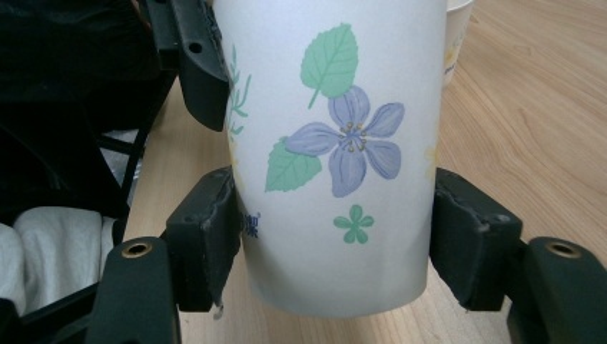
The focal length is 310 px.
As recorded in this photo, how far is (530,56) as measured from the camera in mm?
304

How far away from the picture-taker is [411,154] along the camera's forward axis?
0.072 m

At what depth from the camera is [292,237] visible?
0.076 metres

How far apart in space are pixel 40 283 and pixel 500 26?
51.2 cm

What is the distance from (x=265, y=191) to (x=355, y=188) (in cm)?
2.2

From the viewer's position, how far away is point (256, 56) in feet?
0.225

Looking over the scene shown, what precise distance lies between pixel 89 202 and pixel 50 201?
0.039 meters

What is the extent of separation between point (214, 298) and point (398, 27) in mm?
72

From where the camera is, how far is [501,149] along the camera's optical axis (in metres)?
0.238

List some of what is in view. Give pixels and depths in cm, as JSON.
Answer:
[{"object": "printed wall", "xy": [337, 156], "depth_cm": 6.9}]

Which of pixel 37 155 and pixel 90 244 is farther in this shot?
pixel 37 155

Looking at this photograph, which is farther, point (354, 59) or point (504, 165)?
point (504, 165)

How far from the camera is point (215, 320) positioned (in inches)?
7.81

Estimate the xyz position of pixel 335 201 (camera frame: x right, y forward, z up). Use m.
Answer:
(0.008, 0.072, -0.007)

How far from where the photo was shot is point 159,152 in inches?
12.99

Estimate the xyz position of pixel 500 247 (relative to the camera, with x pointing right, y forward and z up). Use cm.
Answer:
(4.3, 6.7, -1.6)

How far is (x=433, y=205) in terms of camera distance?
8.5 centimetres
